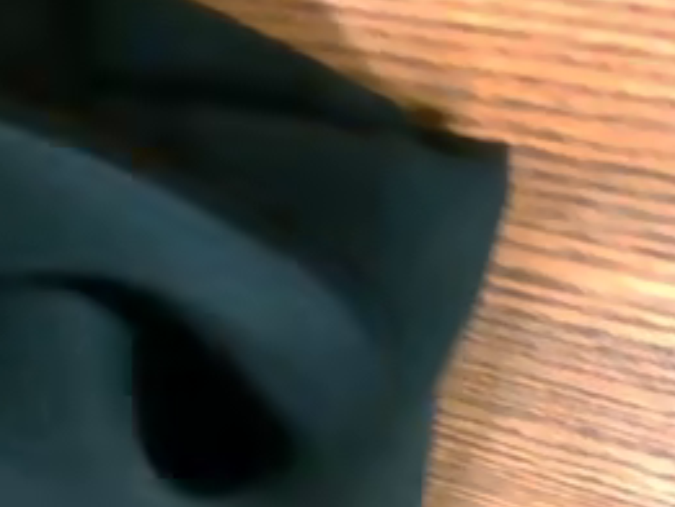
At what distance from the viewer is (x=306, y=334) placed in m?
0.133

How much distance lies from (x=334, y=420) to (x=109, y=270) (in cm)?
4.5

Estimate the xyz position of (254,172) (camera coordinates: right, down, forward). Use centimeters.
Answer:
(-1.3, -1.3, 13.0)

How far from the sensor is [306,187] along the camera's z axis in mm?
130

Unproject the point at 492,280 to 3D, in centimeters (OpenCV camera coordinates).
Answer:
(2.4, 0.4, 13.5)

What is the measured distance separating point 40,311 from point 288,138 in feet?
0.165

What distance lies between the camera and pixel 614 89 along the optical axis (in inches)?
4.77

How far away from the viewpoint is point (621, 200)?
126 mm

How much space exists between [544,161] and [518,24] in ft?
0.066

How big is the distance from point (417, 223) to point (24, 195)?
0.059 metres

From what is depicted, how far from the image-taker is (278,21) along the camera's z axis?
0.130 m

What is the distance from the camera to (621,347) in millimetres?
133

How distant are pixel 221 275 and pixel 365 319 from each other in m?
0.024

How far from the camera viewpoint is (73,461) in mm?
150

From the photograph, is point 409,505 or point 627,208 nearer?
point 627,208

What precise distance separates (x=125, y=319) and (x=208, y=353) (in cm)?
1.5

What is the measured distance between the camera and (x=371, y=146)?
0.419 feet

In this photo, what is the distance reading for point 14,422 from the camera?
0.146 meters

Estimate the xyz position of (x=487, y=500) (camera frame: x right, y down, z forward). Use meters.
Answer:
(0.026, 0.043, 0.148)
